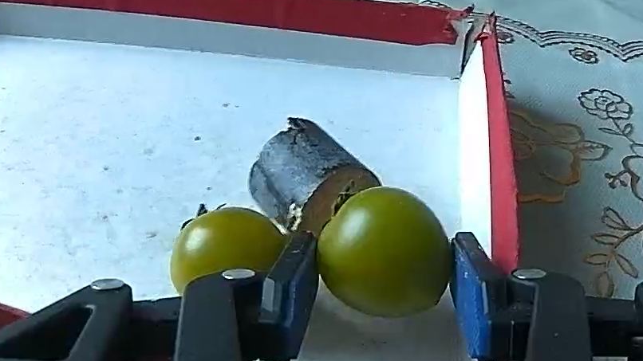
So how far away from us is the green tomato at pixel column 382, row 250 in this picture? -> 125 mm
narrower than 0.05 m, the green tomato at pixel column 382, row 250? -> Yes
